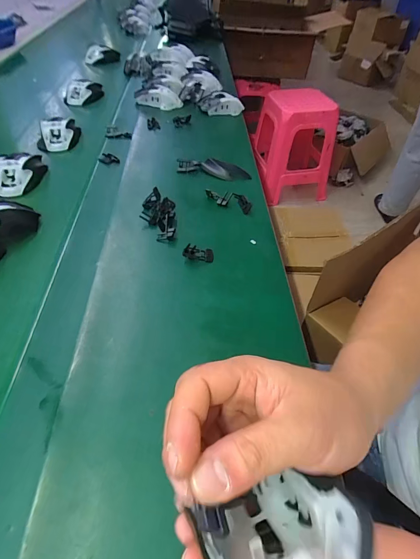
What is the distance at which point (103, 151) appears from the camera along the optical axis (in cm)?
58.6

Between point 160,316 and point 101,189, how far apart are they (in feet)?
0.853

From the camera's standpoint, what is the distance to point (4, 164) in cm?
50.7

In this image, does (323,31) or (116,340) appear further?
(323,31)

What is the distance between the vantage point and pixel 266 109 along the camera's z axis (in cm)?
150.3

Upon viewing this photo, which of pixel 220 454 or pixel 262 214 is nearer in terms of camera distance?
pixel 220 454

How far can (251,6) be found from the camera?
131.6 cm

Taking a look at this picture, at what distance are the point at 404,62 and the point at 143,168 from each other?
8.293 ft

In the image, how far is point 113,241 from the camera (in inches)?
17.44

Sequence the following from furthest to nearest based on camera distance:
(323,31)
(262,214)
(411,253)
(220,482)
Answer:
(323,31)
(262,214)
(411,253)
(220,482)

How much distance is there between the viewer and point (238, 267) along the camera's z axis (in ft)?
1.450

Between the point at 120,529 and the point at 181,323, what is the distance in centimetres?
19.1

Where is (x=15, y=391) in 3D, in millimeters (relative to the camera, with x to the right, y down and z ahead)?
(-182, 105, 300)

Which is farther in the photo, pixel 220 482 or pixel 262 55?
pixel 262 55

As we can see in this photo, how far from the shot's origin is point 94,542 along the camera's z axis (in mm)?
234

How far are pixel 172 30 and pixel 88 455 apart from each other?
4.379 feet

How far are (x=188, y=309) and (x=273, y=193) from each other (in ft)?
4.780

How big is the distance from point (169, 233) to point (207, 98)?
18.39 inches

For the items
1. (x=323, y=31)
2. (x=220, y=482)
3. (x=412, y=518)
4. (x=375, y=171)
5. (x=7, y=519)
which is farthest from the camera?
(x=375, y=171)

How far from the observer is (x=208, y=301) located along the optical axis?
0.400 meters

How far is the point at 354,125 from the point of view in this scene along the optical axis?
1.806 metres

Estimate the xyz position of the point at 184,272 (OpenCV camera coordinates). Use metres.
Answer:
(-0.034, -0.009, 0.427)

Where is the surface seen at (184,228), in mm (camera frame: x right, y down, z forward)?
(-38, -76, 478)
